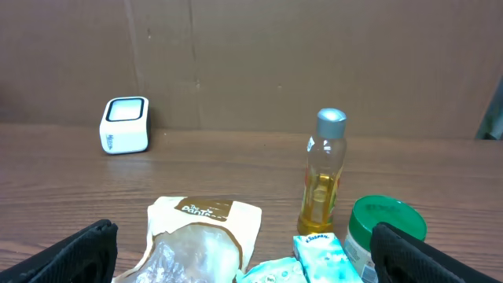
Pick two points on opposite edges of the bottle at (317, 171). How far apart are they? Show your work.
Actual size: about 3.7 cm
Edge pixels: (306, 170), (339, 174)
Apparent size = sqrt((339 - 306)^2 + (174 - 170)^2) = 33 px
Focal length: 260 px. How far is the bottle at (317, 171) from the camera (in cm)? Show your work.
Distance = focal length * actual size / apparent size = 260 * 3.7 / 33 = 29.2 cm
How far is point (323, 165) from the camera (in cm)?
28.2
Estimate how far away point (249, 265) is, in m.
0.29
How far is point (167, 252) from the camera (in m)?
0.25
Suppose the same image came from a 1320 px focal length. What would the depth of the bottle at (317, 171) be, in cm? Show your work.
Distance = focal length * actual size / apparent size = 1320 * 3.7 / 33 = 148.0 cm
